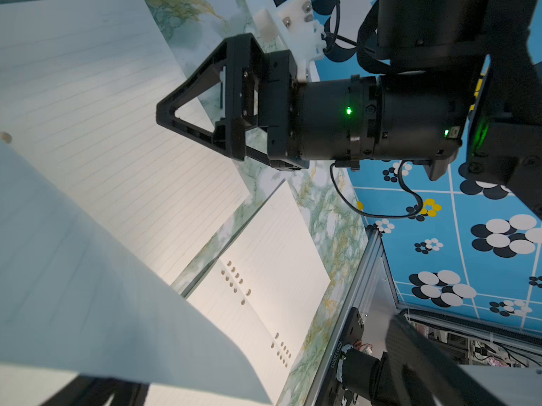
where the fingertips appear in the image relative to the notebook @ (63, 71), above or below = below
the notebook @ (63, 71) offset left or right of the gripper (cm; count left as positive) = 14.6
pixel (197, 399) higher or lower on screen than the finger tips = lower
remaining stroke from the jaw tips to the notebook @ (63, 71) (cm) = 12.4
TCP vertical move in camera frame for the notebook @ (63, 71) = up
